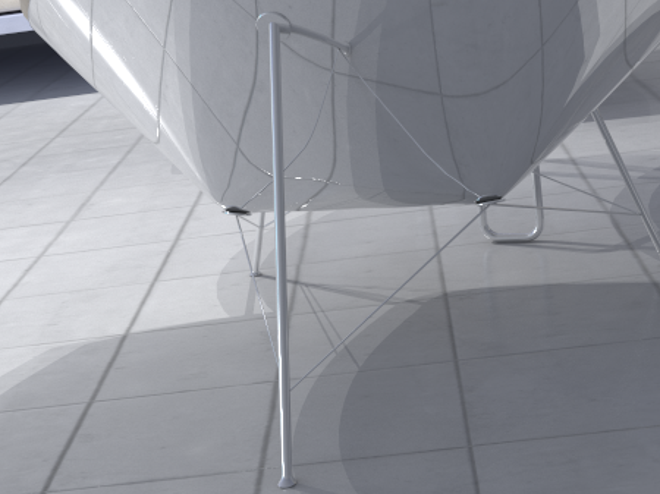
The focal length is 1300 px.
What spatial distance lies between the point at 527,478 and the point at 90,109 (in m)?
2.97

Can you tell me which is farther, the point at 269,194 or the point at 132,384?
the point at 132,384

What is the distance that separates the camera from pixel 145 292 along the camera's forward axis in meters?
2.11

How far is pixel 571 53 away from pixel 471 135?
0.15 metres

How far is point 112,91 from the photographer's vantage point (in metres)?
1.61

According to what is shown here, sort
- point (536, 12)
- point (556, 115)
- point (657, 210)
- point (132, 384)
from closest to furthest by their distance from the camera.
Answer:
1. point (536, 12)
2. point (556, 115)
3. point (132, 384)
4. point (657, 210)

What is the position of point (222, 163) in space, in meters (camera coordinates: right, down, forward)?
(-0.13, -0.10, 1.60)

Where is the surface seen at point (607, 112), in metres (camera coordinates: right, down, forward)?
(0.64, -0.31, 2.97)

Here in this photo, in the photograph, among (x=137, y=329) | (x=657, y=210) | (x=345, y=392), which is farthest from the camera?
(x=657, y=210)

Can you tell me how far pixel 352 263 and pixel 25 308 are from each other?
0.54m

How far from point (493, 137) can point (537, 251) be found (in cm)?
59

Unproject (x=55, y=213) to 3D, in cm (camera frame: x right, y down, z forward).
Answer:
(-58, -7, 274)

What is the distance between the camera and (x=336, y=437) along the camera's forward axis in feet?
4.84

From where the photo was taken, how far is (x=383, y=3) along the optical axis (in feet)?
4.41

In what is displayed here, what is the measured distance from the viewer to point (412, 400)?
1.55m

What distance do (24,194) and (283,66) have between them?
5.49 ft

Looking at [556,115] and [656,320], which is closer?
[556,115]

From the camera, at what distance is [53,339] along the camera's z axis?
1945 mm

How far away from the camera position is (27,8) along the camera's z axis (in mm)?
1584

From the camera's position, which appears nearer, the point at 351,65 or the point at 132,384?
the point at 351,65

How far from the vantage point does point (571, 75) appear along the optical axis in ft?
4.73

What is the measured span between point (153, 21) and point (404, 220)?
96 cm

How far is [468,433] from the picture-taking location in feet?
4.73
